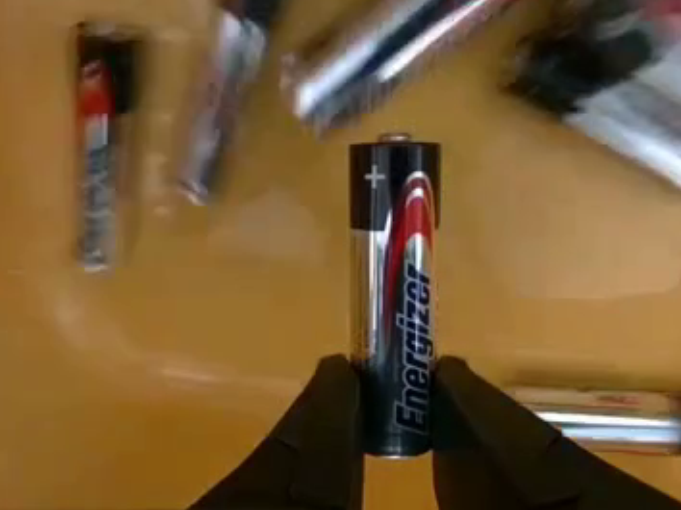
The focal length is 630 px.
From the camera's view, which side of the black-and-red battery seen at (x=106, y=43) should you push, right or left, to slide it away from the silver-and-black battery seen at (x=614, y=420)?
right

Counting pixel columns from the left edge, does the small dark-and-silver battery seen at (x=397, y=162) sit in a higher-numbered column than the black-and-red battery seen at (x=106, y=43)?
yes

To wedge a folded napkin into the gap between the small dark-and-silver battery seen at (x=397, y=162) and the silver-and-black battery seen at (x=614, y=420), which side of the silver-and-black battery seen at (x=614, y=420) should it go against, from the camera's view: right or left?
left

